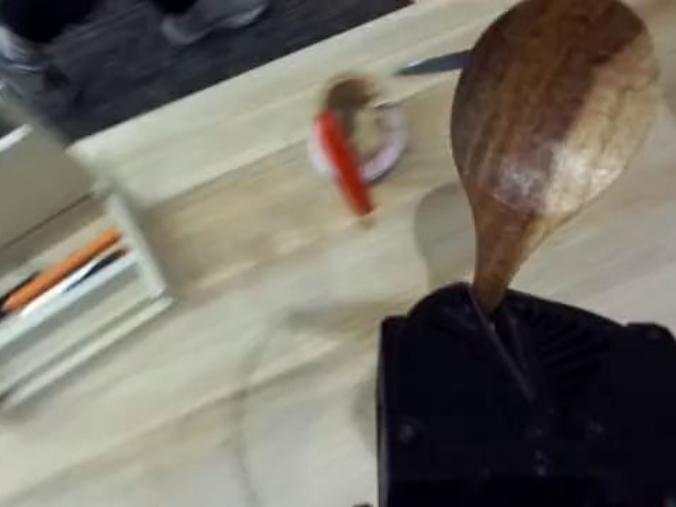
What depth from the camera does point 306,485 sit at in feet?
1.32

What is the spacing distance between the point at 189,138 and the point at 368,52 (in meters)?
0.19

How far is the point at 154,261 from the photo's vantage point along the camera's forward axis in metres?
0.42

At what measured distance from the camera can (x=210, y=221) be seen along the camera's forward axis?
18.32 inches

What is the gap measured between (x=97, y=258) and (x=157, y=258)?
0.152 feet

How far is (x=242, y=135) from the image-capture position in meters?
0.48

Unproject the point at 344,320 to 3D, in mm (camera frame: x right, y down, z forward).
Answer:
(6, 56, 430)

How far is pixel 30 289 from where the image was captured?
0.45 m

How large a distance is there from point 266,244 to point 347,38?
213 millimetres

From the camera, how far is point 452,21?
0.48m

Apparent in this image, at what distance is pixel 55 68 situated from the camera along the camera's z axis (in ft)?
4.64

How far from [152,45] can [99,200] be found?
1.21m

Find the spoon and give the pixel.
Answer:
(552, 134)

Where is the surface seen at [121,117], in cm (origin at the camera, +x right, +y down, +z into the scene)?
(-58.5, -36.9, 143.9)

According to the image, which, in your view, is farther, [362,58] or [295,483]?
[362,58]

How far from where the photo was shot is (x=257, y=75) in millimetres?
495

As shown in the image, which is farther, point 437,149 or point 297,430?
point 437,149

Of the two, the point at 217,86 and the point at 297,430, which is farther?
the point at 217,86
